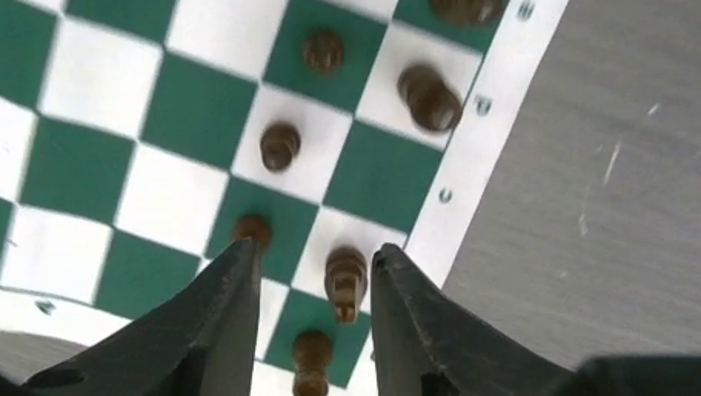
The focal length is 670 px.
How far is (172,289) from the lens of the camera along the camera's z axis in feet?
0.879

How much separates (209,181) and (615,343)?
0.180 metres

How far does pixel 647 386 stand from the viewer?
0.112 feet

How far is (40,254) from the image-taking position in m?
0.260

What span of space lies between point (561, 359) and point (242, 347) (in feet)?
0.686

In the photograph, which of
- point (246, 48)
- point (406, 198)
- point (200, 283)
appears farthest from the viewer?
point (406, 198)

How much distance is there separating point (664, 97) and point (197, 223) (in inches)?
7.24

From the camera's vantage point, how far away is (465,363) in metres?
0.079

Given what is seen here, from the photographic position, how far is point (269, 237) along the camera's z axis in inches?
10.25

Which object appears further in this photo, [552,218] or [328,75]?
[552,218]

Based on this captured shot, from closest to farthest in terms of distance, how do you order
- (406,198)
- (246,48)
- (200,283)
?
(200,283) < (246,48) < (406,198)

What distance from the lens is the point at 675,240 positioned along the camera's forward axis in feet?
0.887

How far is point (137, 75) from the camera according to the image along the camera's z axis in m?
0.240

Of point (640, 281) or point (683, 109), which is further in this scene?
point (640, 281)

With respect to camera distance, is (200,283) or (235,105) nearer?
(200,283)

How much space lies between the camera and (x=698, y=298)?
0.279 meters

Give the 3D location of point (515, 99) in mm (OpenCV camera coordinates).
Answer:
(61, -37, 248)

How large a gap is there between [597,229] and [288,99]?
13.2cm

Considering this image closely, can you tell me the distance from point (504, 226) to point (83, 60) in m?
0.172

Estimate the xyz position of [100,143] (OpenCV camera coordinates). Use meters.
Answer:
(-0.095, -0.021, 0.248)

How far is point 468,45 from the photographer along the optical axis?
0.241m

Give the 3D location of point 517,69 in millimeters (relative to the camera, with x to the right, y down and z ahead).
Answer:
(61, -47, 245)

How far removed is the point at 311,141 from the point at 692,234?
0.156 m
